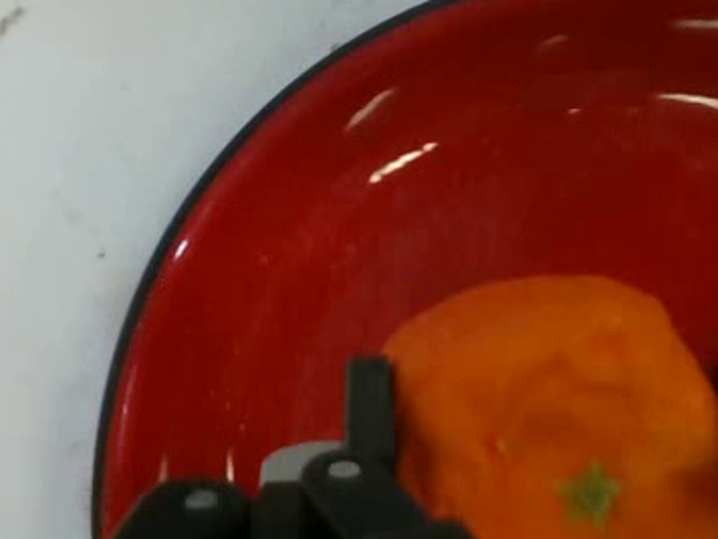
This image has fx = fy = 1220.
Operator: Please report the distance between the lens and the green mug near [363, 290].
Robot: No green mug in view, so I can't say.
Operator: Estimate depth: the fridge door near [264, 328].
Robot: I can't see the fridge door here.
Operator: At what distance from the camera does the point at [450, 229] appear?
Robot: Its depth is about 32.5 centimetres.
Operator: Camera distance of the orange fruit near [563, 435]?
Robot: Depth: 16.4 centimetres.
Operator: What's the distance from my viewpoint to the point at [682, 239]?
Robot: Roughly 31.6 centimetres from the viewpoint.
